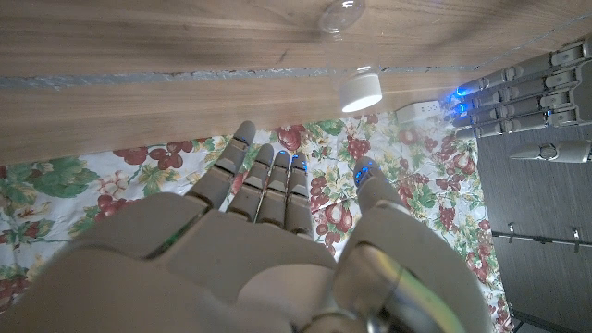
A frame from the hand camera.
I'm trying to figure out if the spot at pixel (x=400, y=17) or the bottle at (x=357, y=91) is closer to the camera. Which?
bottle at (x=357, y=91)
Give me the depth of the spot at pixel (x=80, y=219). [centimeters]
36.7
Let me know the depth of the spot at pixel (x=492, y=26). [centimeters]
28.4
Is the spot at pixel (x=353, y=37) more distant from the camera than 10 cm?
Yes.
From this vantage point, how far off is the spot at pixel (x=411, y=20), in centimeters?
22.4
